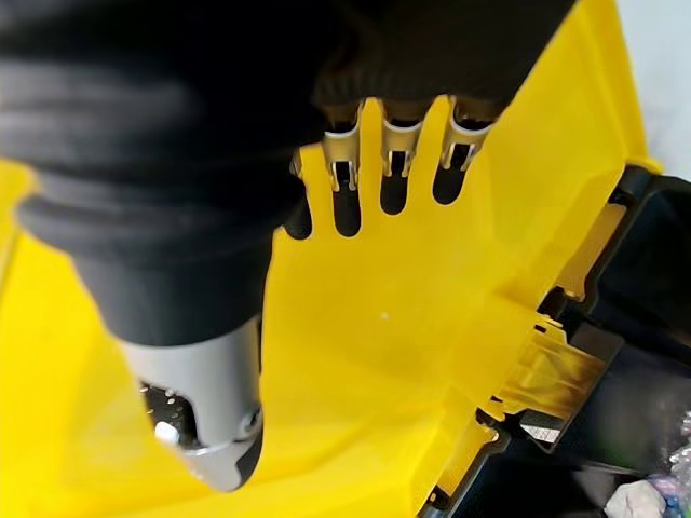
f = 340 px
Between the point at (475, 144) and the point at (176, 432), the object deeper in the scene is the point at (475, 144).
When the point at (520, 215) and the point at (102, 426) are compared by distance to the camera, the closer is the point at (102, 426).
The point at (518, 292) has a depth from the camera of 264 mm.
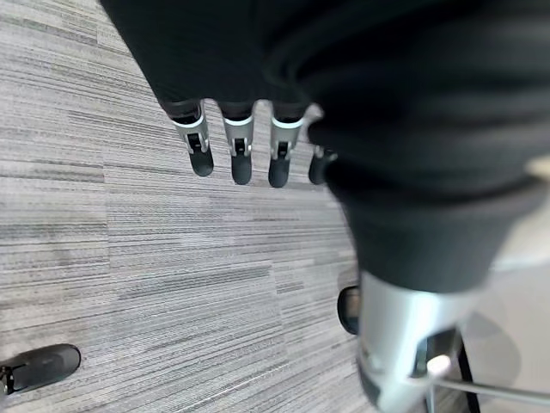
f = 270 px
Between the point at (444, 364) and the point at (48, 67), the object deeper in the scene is the point at (48, 67).
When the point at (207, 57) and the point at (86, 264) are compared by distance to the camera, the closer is the point at (207, 57).
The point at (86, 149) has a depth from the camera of 567 mm.
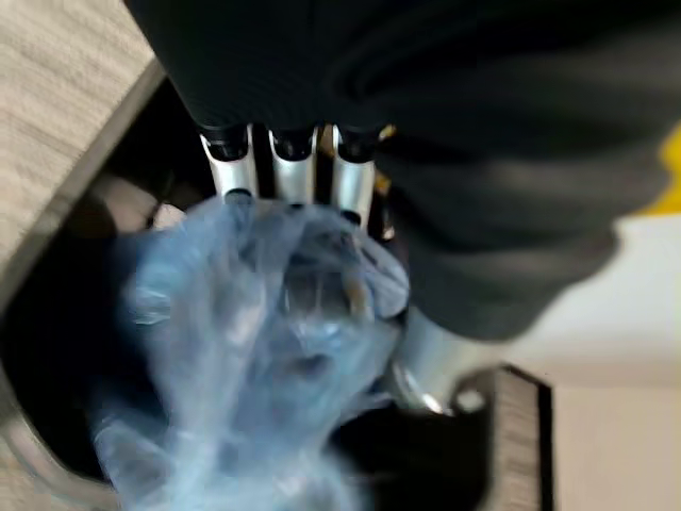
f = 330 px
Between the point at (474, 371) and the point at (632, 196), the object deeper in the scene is the point at (474, 371).
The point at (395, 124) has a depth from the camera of 65 mm.
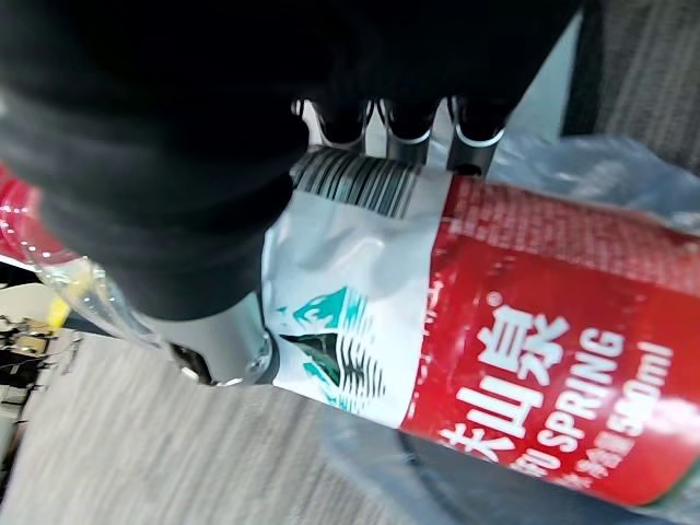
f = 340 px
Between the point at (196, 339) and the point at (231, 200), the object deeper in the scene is the point at (196, 339).
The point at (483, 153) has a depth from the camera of 122 mm.
